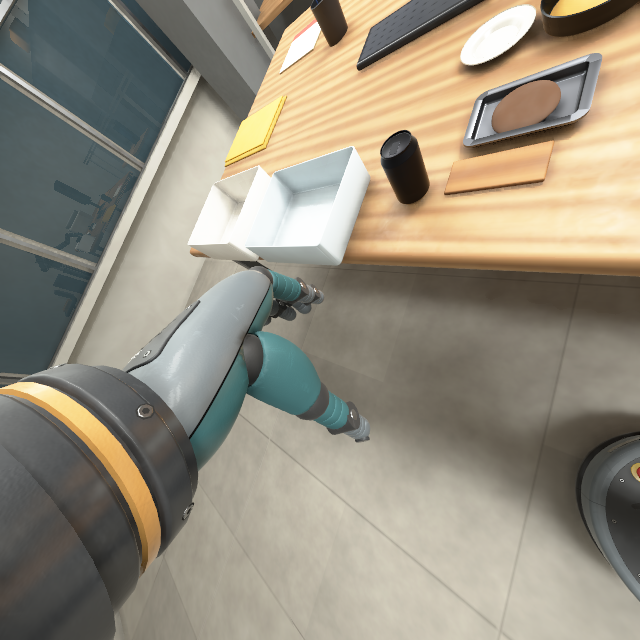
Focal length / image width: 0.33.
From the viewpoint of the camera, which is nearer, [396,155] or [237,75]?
[396,155]

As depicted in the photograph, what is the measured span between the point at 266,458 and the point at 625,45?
6.172ft

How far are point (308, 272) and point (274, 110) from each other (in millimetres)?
936

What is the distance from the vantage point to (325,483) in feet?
3.994

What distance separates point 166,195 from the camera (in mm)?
2503

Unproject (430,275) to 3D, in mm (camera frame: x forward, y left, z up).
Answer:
(1218, -571, 230)

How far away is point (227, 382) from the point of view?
0.262 ft

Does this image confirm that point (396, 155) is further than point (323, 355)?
No

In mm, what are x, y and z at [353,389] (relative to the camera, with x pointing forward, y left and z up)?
(1280, -182, -378)

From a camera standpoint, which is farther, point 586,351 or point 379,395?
point 379,395

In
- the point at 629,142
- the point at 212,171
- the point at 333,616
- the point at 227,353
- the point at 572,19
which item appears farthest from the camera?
the point at 212,171

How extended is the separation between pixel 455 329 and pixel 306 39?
1450 mm

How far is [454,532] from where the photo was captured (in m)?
0.880

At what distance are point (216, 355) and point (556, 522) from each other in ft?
3.972

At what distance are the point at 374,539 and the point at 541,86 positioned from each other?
1.480 meters

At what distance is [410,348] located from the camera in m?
1.168

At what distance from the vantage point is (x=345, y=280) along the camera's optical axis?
5.030 ft

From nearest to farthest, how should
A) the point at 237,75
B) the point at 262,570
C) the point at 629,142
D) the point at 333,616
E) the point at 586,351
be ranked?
the point at 629,142 < the point at 586,351 < the point at 333,616 < the point at 262,570 < the point at 237,75

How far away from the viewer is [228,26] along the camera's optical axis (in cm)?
205.1

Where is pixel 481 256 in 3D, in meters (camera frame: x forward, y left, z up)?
(0.379, -0.260, 0.102)

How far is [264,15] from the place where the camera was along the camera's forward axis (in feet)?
6.925

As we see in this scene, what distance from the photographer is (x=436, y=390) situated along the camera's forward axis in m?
1.050

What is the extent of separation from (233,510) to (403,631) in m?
1.075
